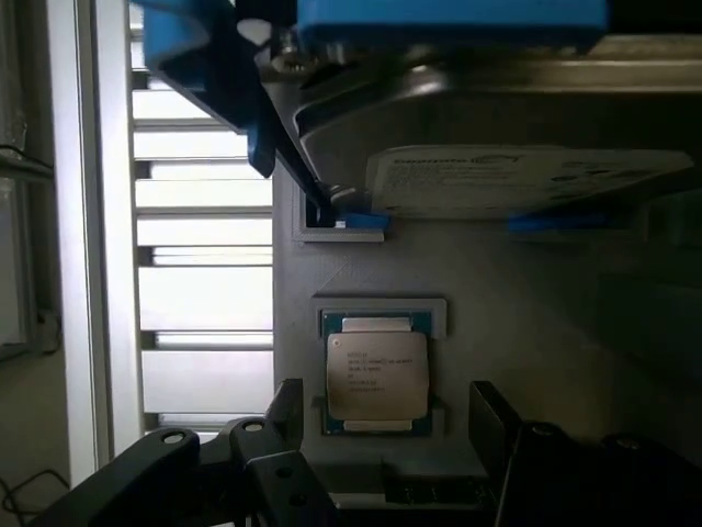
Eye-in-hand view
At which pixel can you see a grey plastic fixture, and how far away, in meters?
<439, 317>, 0.181 m
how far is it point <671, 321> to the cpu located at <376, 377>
I'd say 0.107 m.
